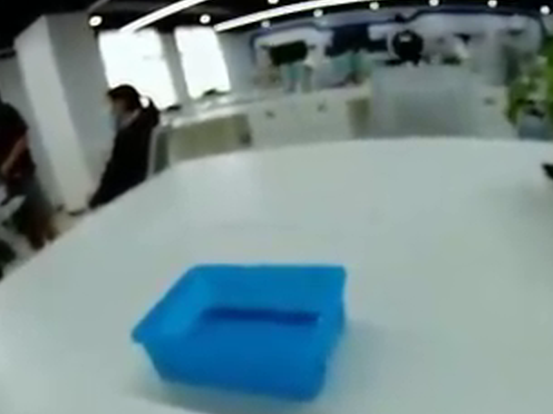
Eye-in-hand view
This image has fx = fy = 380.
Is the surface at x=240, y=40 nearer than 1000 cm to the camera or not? Yes.
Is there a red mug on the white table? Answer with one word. No
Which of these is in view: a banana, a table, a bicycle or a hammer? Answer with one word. Table
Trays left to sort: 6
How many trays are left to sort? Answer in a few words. 6 trays
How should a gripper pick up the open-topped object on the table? Grip one of its side walls gently and lift it straight up so it stays level.
